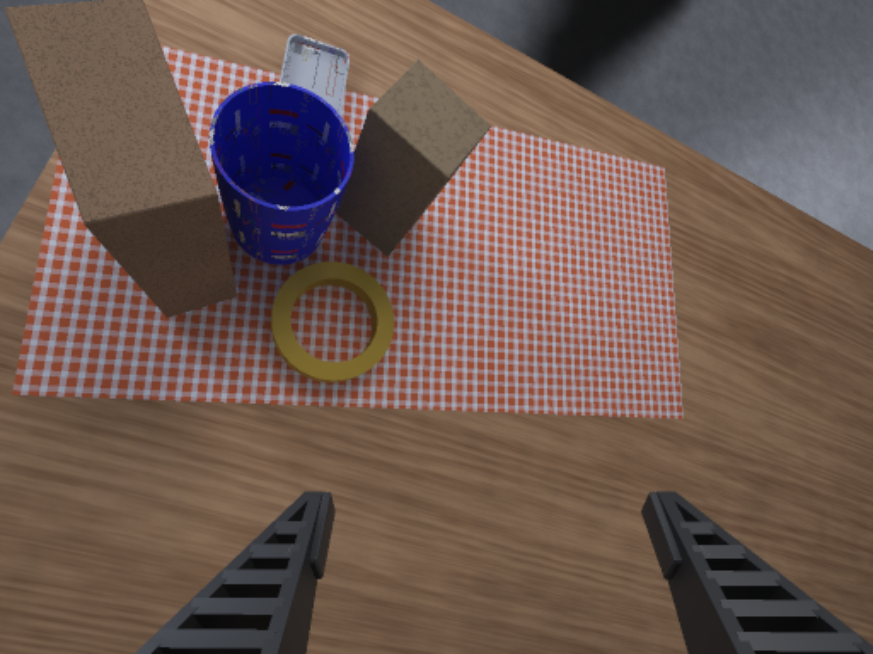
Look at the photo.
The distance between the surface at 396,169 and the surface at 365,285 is 12.5 cm.
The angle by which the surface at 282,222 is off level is 89 deg.
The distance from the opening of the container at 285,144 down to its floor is 12.9 cm.
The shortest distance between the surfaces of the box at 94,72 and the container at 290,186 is 1.1 cm.
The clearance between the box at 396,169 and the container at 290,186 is 0.6 cm.
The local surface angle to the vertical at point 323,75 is 90 deg.
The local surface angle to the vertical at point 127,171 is 90 deg.
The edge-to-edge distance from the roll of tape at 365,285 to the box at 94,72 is 3.2 cm.
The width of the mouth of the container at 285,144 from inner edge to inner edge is 8.8 cm.
